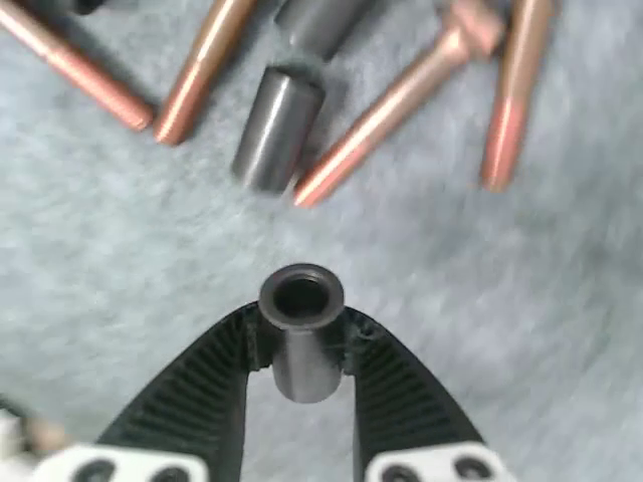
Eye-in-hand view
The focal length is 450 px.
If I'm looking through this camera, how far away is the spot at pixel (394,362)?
I'd say 104 mm.
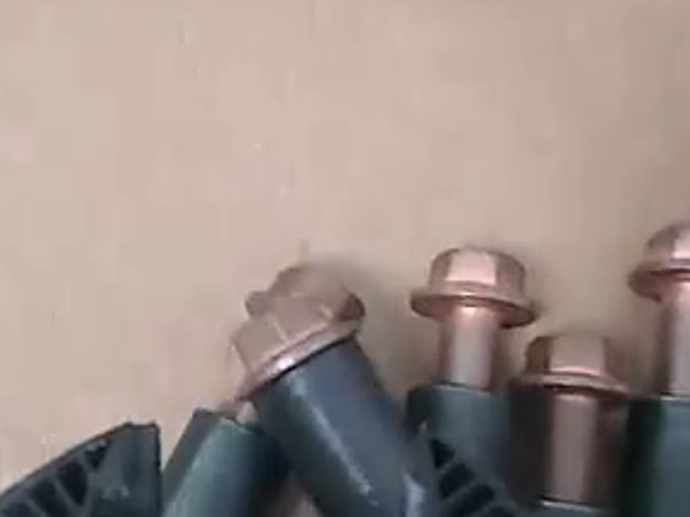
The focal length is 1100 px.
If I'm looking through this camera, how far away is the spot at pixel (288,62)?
I'd say 204 mm.
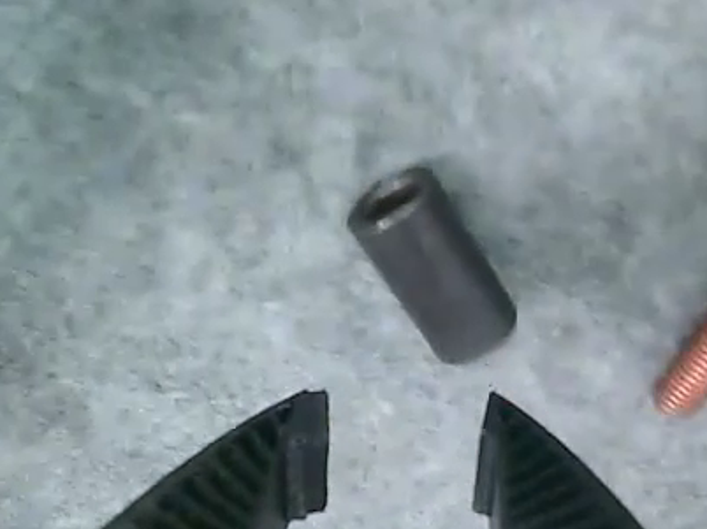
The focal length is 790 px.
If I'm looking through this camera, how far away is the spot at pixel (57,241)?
I'd say 159 mm.
